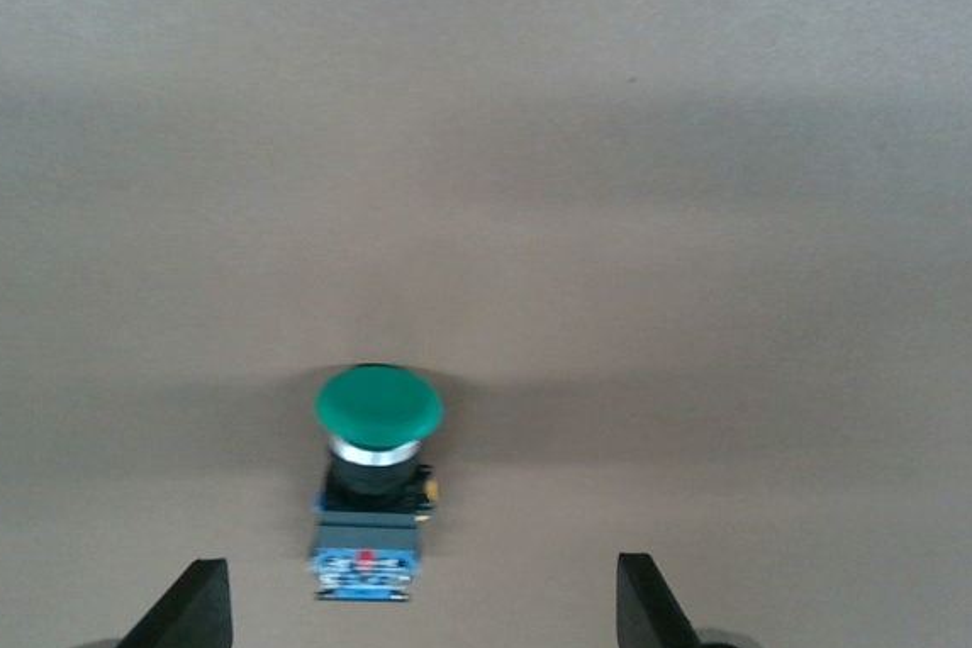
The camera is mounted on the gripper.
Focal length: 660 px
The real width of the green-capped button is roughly 3.9 cm.
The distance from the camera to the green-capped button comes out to 20.2 cm.
